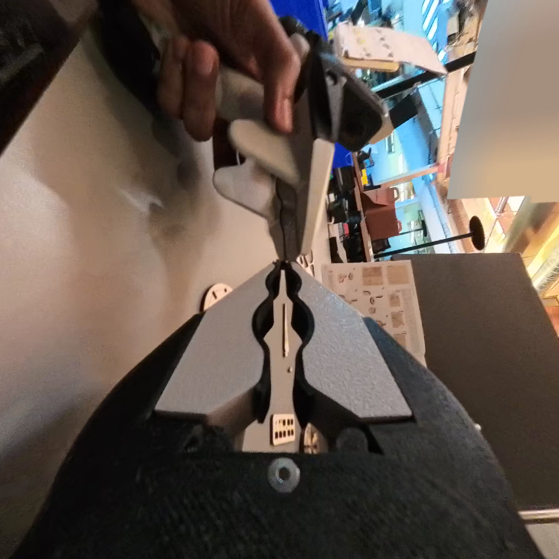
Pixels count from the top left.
Give me the range from the camera to the spot at 26,125.
4.4 in, roughly.
Give me the range from the camera to the spot at 34,301.
4.0 in, roughly.
Give me the range from the camera to the spot at 254,39.
6.3 in, roughly.
Give me the range from the camera to the spot at 273,62.
6.1 in, roughly.
